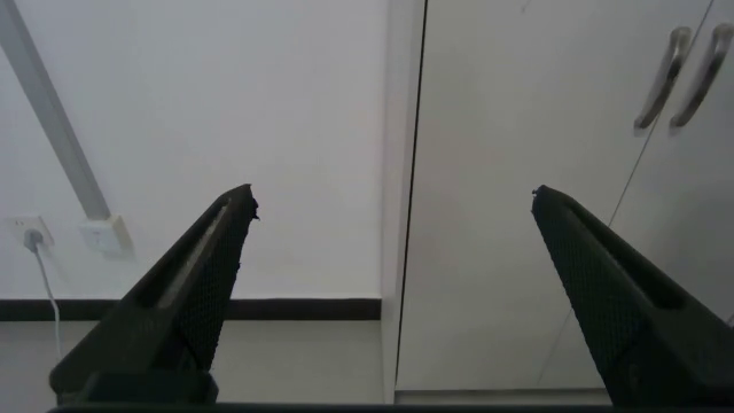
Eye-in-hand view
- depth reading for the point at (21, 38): 49.5 centimetres.
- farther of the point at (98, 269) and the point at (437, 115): The point at (98, 269).
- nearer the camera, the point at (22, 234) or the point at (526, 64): The point at (526, 64).
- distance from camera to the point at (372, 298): 75.5 centimetres.
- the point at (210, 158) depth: 59.9 centimetres.
